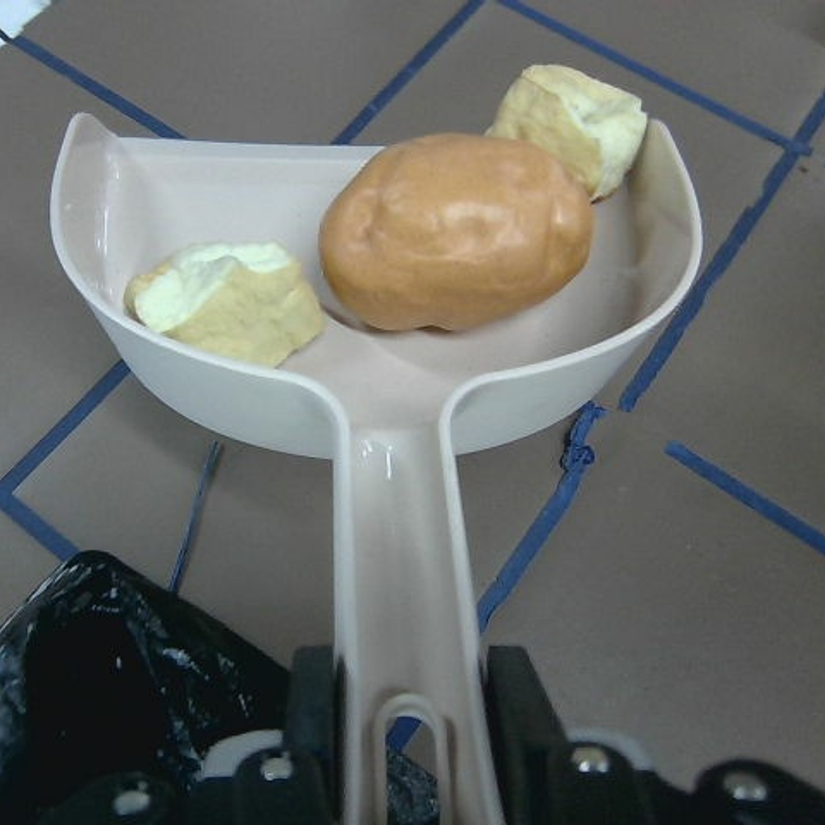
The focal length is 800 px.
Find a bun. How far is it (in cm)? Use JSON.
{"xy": [458, 231], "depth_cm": 21.6}
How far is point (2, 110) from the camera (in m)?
0.533
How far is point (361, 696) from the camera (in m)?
0.144
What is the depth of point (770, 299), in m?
0.475
